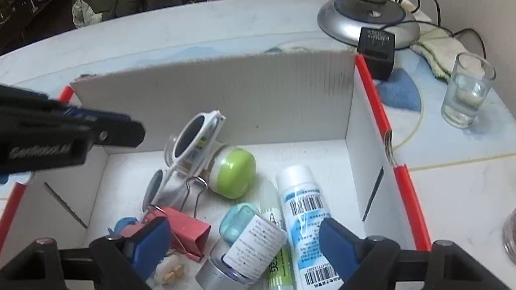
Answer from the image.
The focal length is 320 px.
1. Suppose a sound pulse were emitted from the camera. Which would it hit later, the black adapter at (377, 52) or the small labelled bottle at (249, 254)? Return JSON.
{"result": "the black adapter"}
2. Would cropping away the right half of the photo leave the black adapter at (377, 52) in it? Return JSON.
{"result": "no"}
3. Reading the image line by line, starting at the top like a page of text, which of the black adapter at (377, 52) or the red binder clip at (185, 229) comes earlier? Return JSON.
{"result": "the black adapter"}
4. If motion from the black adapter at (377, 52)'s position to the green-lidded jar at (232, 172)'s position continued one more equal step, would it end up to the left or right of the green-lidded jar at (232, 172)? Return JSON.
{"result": "left"}
